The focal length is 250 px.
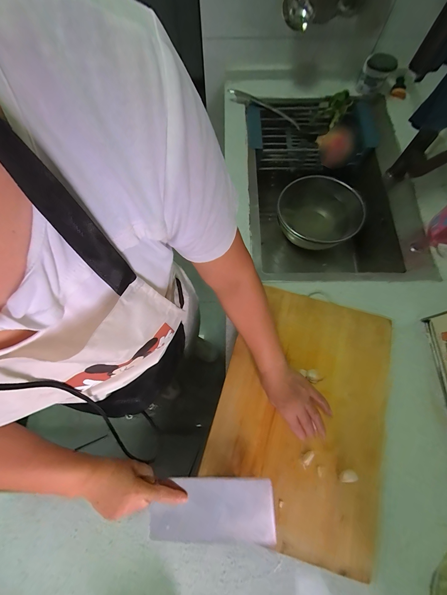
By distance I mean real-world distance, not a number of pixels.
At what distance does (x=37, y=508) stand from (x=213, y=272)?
54.0 centimetres

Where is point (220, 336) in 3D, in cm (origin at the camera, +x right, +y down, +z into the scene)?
(-1.8, 22.5, 140.8)

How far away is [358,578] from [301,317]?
0.436m

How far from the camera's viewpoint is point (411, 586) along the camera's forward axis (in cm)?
40.9

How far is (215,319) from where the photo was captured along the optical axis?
1.407 meters

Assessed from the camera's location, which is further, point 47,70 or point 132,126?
point 132,126

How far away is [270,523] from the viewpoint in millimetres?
369

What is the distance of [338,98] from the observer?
0.746m

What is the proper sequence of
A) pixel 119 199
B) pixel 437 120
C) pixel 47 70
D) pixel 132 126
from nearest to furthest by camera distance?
pixel 47 70 → pixel 132 126 → pixel 119 199 → pixel 437 120

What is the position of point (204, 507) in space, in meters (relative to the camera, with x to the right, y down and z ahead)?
(-0.030, 0.337, 0.394)

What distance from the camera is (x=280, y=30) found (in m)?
0.649

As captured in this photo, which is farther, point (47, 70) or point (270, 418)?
point (270, 418)

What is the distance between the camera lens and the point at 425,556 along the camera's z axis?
0.421m

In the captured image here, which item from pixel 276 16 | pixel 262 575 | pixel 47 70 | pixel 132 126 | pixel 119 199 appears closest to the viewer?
pixel 47 70

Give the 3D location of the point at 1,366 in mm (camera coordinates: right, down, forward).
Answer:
(-180, 56, 199)

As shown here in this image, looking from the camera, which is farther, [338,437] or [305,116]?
[305,116]

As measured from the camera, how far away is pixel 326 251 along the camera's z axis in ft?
2.764

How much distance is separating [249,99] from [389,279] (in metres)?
0.692

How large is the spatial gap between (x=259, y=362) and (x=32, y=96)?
42.7 cm

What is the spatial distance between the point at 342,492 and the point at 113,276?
526 mm

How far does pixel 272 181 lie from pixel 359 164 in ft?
0.996

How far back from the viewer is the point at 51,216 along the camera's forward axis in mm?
153

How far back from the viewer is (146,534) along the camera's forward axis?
436 millimetres
